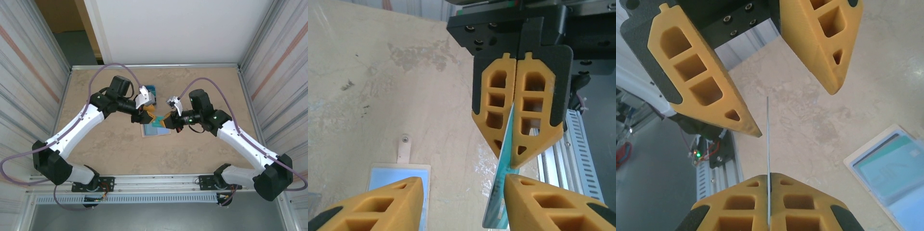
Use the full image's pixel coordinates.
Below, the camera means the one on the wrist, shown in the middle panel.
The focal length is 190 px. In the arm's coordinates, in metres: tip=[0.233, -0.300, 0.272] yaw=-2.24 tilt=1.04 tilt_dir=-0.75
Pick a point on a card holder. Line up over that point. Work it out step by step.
Card holder: at (390, 173)
Spot straight below the gripper: (440, 220)
Gap right in the image ≈ -0.095 m
Gap up in the image ≈ 0.072 m
Image right, in the arm's axes = (cos(yaw), sin(yaw)) = (cos(-2.24), sin(-2.24)) = (-0.620, -0.784)
Image up, in the arm's axes = (-sin(yaw), cos(yaw)) = (0.784, -0.620)
Move = gap right × image right + gap up × image up = -0.095 × (-0.620, -0.784) + 0.072 × (0.784, -0.620) = (0.115, 0.030) m
New position = tip + move = (0.233, -0.300) + (0.115, 0.030) = (0.348, -0.270) m
Distance to move = √(0.115² + 0.030²) = 0.119 m
Already lined up (within 0.02 m)? 0.119 ≥ 0.02, so no
